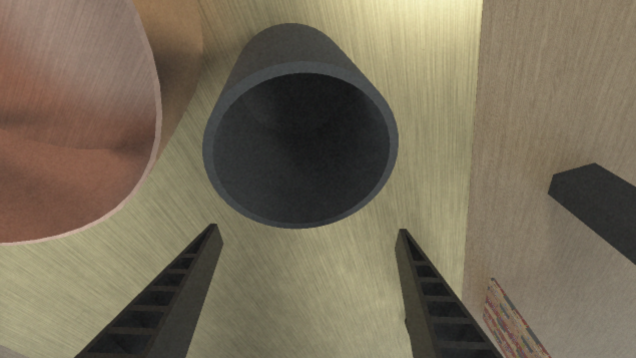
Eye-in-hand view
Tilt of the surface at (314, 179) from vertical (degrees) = 0
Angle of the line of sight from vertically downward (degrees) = 38
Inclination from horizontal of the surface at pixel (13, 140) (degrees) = 87
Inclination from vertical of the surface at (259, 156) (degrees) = 0
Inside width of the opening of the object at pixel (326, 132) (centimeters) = 8.4
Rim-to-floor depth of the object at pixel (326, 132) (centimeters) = 10.6
